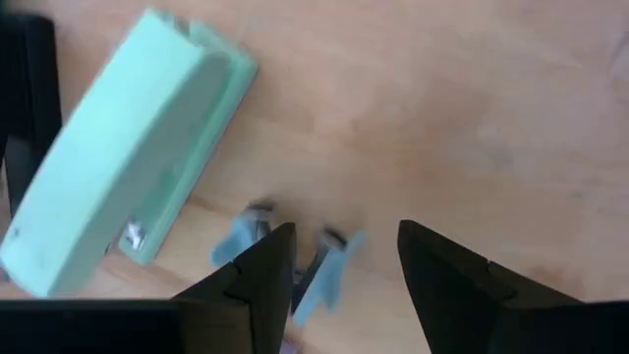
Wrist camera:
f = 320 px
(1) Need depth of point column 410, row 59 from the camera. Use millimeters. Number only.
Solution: 110
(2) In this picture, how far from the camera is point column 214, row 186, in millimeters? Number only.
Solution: 149
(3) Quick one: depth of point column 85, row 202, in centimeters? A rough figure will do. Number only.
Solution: 11
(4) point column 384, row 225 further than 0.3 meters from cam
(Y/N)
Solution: N.
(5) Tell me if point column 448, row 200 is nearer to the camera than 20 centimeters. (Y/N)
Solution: Y.
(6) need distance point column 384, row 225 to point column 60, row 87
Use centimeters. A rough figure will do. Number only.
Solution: 18
